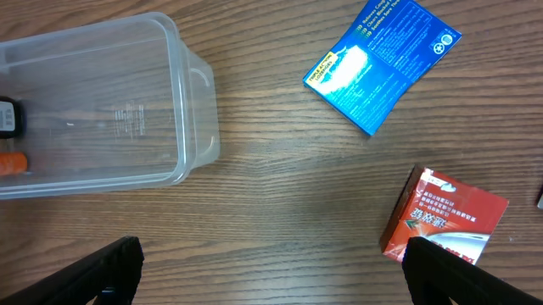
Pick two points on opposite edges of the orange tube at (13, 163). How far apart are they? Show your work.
Physical span ≈ 2.6 cm
Opposite edges: (13, 152), (13, 174)
Span in pixels = 174 - 152 = 22 px
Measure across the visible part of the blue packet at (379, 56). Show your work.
Physical span ≈ 7.3 cm
Opposite edges: (347, 29), (412, 84)
Span in pixels = √((412 - 347)² + (84 - 29)²) = 85 px
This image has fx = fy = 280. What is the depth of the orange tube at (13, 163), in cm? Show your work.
Distance from the camera = focal length × physical span / span in pixels = 280 × 2.6 / 22 = 33.1 cm
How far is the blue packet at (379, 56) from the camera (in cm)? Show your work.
Distance from the camera = focal length × physical span / span in pixels = 280 × 7.3 / 85 = 24.0 cm
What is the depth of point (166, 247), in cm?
32.1
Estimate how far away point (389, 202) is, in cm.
27.0
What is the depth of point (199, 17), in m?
0.302
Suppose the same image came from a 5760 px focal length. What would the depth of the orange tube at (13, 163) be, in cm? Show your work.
Distance from the camera = focal length × physical span / span in pixels = 5760 × 2.6 / 22 = 680.7 cm
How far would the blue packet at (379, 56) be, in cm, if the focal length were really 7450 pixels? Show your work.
Distance from the camera = focal length × physical span / span in pixels = 7450 × 7.3 / 85 = 639.8 cm
